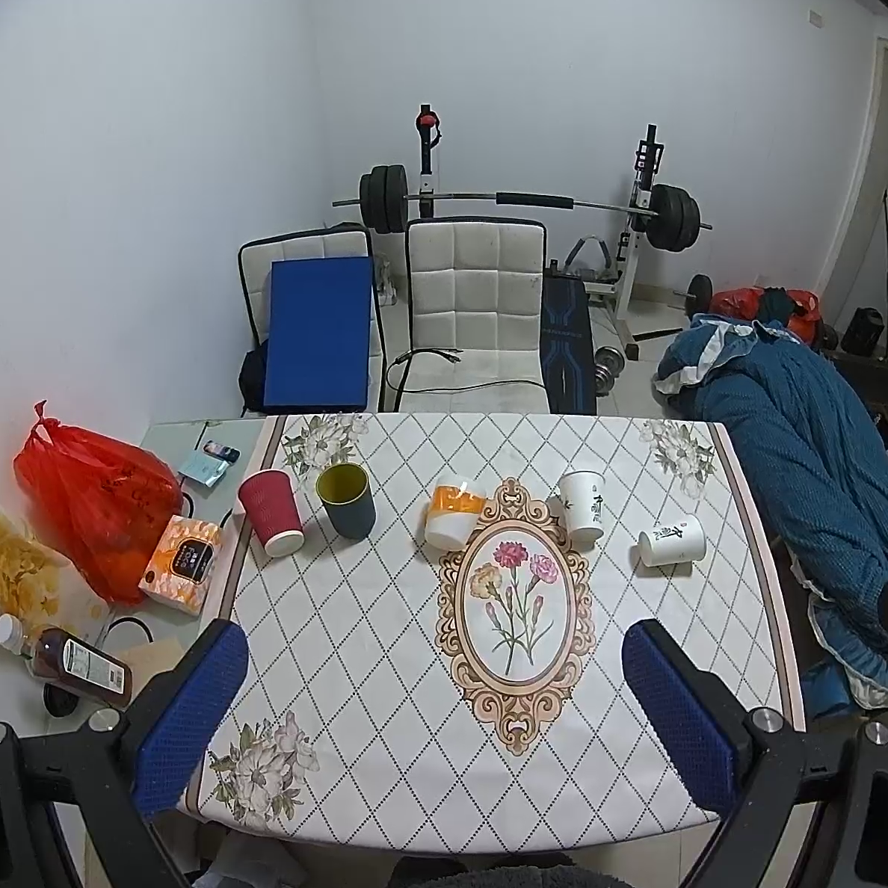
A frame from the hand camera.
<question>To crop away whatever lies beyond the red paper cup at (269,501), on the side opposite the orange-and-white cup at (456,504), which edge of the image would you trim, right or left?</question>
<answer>Left</answer>
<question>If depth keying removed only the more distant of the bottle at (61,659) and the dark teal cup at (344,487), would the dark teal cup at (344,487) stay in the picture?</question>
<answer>No</answer>
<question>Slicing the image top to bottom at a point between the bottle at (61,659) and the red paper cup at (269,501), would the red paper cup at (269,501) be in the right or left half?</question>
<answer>Right</answer>
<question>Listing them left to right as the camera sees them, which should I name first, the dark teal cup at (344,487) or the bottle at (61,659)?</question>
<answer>The bottle</answer>
